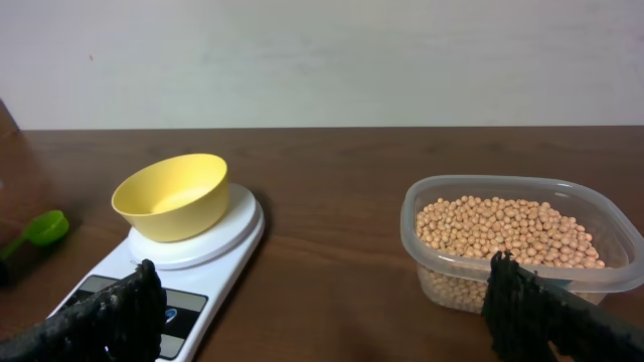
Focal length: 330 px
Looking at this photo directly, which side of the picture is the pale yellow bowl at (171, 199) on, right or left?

left

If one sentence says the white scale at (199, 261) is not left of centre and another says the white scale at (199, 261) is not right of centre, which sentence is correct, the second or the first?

the second

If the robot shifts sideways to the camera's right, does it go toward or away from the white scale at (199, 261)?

away from

